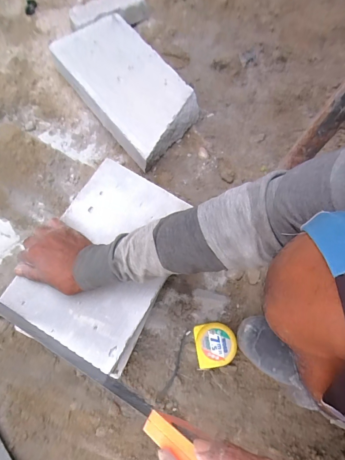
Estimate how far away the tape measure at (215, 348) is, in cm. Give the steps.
Edges: (215, 322), (215, 368)
Physical size ~ 8.6 cm
Size in pixels = 368 - 322 = 46 px
Focal length ~ 290 px
Depth = focal length * physical size / size in pixels = 290 * 8.6 / 46 = 54.2 cm
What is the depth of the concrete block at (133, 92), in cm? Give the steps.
Edges: (78, 29), (177, 141)
Physical size ~ 36.1 cm
Size in pixels = sqrt((177 - 78)**2 + (141 - 29)**2) = 149 px
Depth = focal length * physical size / size in pixels = 290 * 36.1 / 149 = 70.3 cm
